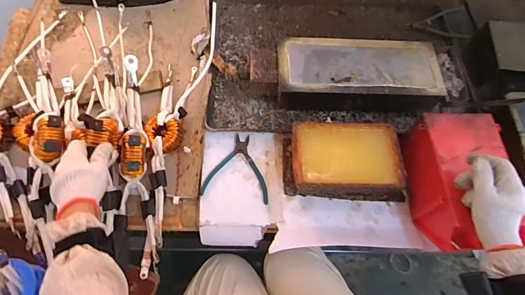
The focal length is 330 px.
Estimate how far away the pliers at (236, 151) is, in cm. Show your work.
Edges: (249, 135), (200, 196)
Real span across the line of sight ≈ 15.4 cm
Apparent span = sqrt((249 - 200)^2 + (196 - 135)^2) = 78 px
Depth = focal length * real span / apparent span = 330 * 15.4 / 78 = 65.2 cm
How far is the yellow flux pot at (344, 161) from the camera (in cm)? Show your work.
Edges: (283, 159), (403, 163)
Real span across the line of sight ≈ 23.0 cm
Apparent span = sqrt((403 - 283)^2 + (163 - 159)^2) = 120 px
Depth = focal length * real span / apparent span = 330 * 23.0 / 120 = 63.2 cm
